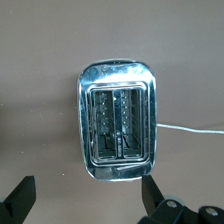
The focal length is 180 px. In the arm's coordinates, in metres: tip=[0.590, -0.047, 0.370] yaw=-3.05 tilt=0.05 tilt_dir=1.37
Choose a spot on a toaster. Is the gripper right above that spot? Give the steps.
Toaster: pixel (115, 123)
Where the gripper would land: (95, 126)
Offset right in the image ≈ 0.040 m
Offset up in the image ≈ 0.005 m
Image right, in the arm's axes = (cos(yaw), sin(yaw)) = (cos(-3.05), sin(-3.05)) = (-0.996, -0.091)
Image up, in the arm's axes = (-sin(yaw), cos(yaw)) = (0.091, -0.996)
Move = offset right × image right + offset up × image up = 0.040 × (-0.996, -0.091) + 0.005 × (0.091, -0.996) = (-0.039, -0.009) m
Target = tip + move = (0.590, -0.047) + (-0.039, -0.009) = (0.551, -0.056) m
Length of the move = √((-0.039)² + (-0.009)²) = 0.040 m
Lined up (within 0.02 m)? 0.040 ≥ 0.02, so no
